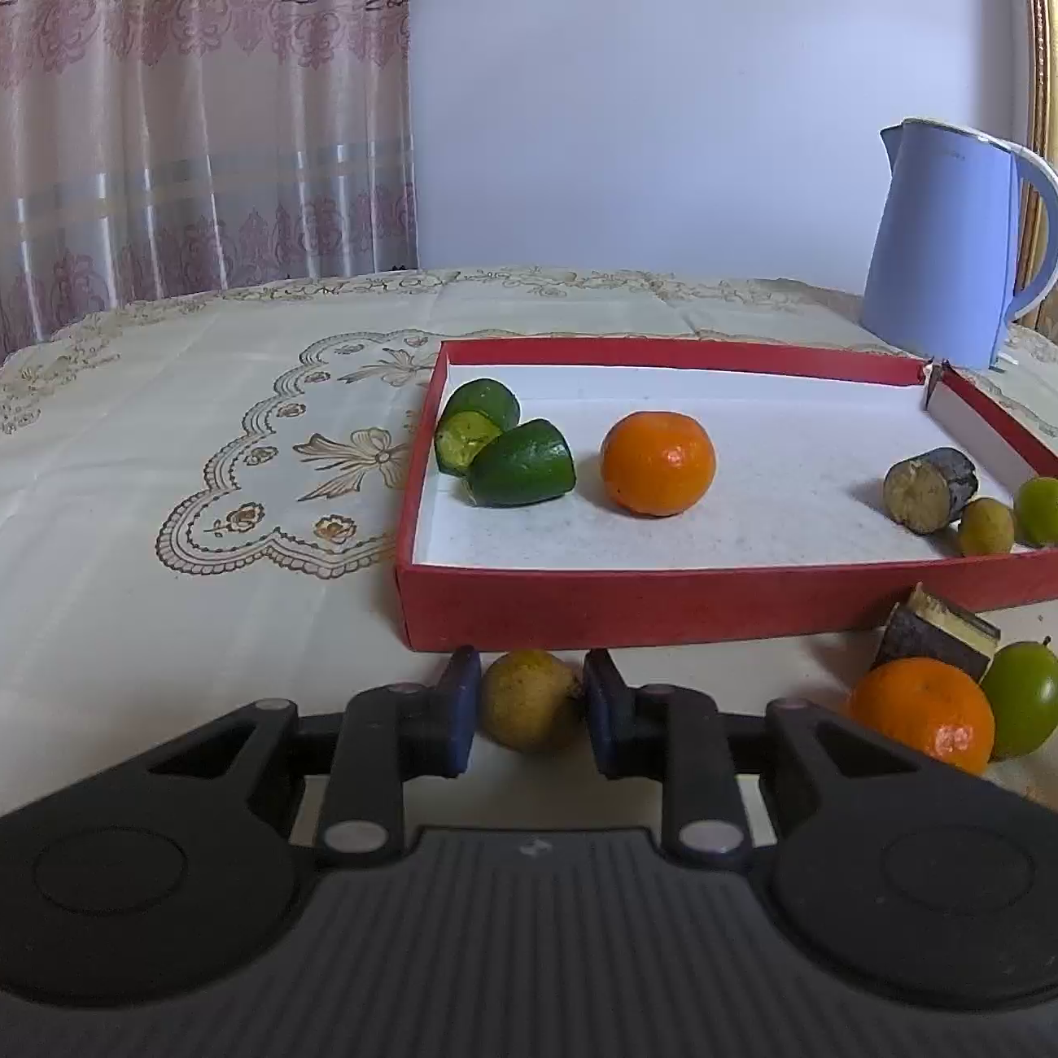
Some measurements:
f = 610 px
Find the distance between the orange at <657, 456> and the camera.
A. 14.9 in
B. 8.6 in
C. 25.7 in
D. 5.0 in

B

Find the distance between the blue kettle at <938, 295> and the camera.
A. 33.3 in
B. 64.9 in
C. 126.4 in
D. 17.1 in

D

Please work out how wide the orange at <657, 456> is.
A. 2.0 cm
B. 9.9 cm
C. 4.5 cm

C

